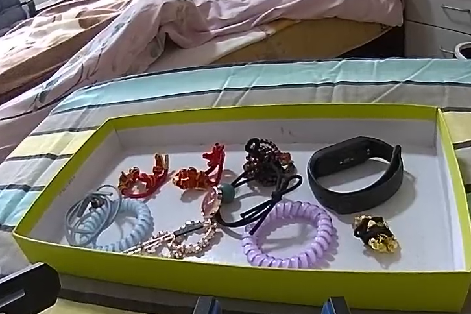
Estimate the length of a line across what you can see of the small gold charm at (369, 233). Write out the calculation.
Physical size ≈ 2.4 cm
Edge pixels: (353, 232), (394, 235)
Size in pixels = √((394 - 353)² + (235 - 232)²) = 41 px
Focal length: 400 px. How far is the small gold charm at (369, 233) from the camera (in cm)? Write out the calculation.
Depth = focal length · physical size / size in pixels = 400 · 2.4 / 41 = 23.4 cm
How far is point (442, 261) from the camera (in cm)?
20.5
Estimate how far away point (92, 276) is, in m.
0.233
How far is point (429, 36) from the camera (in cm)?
116.8
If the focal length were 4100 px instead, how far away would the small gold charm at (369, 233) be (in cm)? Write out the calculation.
Depth = focal length · physical size / size in pixels = 4100 · 2.4 / 41 = 240.0 cm
